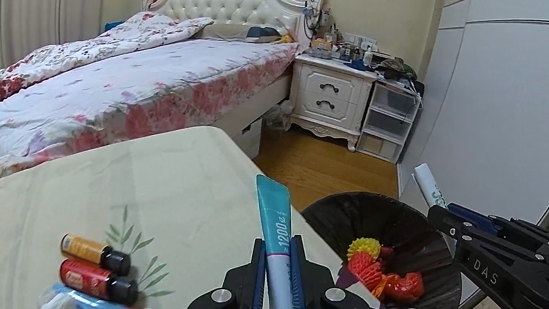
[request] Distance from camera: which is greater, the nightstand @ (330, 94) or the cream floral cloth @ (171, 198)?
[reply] It would be the nightstand.
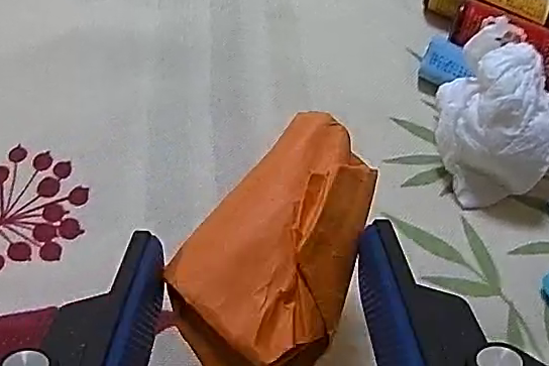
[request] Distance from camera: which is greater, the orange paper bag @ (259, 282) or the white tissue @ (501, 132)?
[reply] It would be the white tissue.
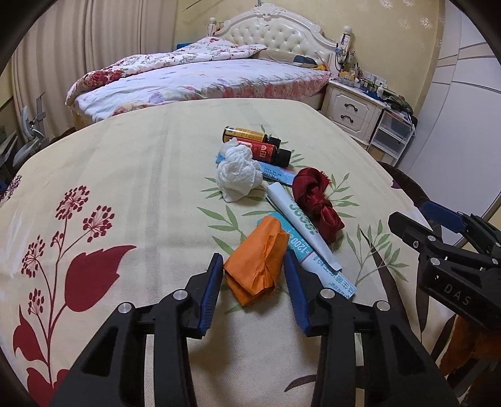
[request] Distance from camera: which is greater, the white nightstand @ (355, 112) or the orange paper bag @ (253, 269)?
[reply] It would be the white nightstand.
